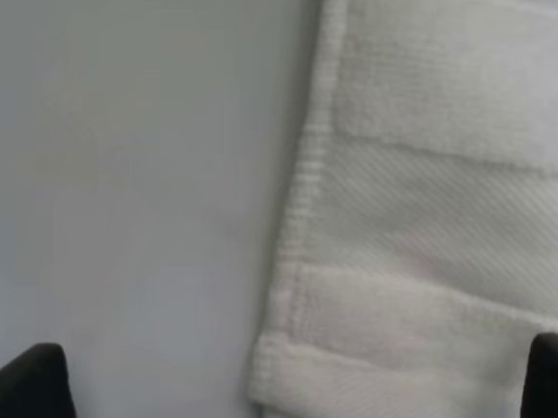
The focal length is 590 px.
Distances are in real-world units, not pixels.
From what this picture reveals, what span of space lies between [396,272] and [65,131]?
0.08 metres

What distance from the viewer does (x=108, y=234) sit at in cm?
12.9

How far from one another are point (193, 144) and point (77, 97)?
0.02 m

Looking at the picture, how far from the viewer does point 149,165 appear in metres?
0.12

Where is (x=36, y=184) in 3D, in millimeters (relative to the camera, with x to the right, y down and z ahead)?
(-51, -5, 124)

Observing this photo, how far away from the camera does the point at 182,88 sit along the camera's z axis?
118 millimetres

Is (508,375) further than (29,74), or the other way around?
(508,375)

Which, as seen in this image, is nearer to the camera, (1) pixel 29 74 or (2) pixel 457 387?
(1) pixel 29 74

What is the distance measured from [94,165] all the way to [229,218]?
0.03 m

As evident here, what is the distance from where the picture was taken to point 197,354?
14.0 cm

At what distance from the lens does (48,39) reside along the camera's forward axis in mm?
114

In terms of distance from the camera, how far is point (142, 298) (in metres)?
0.13

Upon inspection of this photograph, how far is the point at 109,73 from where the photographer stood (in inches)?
4.57

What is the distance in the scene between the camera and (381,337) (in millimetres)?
137

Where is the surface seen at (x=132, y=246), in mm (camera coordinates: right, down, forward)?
(-32, 8, 130)

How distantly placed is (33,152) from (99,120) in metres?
0.01

